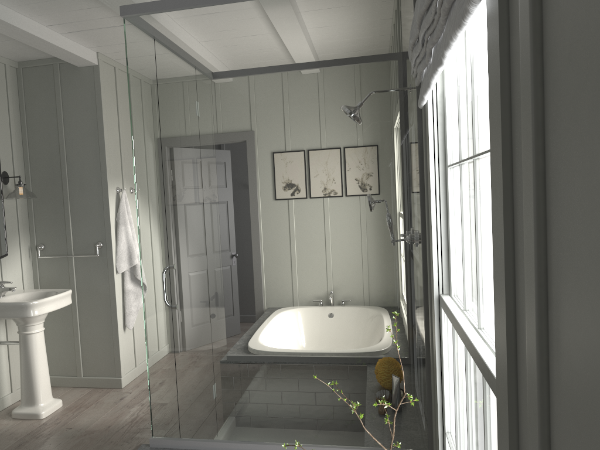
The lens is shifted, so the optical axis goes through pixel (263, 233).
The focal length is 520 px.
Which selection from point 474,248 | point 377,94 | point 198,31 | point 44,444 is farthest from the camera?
point 44,444

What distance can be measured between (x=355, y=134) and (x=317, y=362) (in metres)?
0.93

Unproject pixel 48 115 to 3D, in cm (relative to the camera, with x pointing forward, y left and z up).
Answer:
(433, 180, 99)

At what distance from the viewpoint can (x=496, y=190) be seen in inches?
31.2

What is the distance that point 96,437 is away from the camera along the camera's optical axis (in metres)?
3.46

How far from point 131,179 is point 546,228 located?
4.40 m

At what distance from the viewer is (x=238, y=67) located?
2.09m

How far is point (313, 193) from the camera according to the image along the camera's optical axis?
2.07 metres

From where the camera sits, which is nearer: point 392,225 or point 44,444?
point 392,225

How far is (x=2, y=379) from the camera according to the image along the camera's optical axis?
159 inches

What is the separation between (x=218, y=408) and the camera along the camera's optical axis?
7.28 ft

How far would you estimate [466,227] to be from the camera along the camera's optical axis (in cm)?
142

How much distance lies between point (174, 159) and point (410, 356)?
1246 mm

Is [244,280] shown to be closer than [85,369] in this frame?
Yes

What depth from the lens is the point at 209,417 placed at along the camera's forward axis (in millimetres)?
2230

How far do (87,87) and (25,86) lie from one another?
1.87ft

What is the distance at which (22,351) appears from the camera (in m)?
3.85

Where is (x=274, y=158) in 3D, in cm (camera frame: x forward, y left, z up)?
(209, -4, 30)

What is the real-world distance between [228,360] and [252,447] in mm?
379

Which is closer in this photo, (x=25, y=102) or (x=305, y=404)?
(x=305, y=404)

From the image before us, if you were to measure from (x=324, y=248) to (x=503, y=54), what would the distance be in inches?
54.1

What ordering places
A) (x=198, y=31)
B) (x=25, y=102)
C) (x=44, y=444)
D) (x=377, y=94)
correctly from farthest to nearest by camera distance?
1. (x=25, y=102)
2. (x=44, y=444)
3. (x=198, y=31)
4. (x=377, y=94)

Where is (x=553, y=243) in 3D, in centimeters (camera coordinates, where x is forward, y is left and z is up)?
(59, -33, -1)
